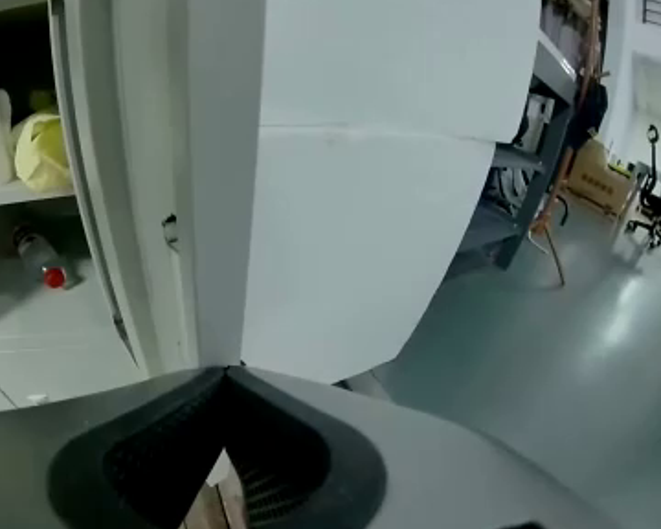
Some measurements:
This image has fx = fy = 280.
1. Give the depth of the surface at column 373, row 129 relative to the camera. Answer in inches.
10.8 in
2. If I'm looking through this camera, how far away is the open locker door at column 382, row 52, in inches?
9.1 in
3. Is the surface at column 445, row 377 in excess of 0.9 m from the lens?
No
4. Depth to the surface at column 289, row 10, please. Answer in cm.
17.4 cm
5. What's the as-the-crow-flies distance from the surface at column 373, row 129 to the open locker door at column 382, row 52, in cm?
7.6 cm
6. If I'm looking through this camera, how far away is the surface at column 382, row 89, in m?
0.255 m
